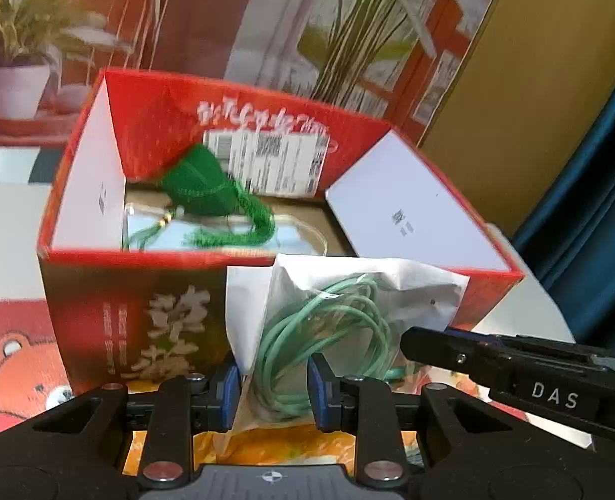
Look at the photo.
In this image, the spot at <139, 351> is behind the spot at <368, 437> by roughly 9.2 cm.
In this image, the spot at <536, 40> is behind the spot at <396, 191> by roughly 14.1 cm.
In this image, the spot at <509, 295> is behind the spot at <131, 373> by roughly 28.9 cm.
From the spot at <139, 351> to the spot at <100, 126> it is 16.5 cm.
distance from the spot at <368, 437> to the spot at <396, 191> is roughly 29.9 cm
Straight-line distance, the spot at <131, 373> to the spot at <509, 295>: 47.1 cm.
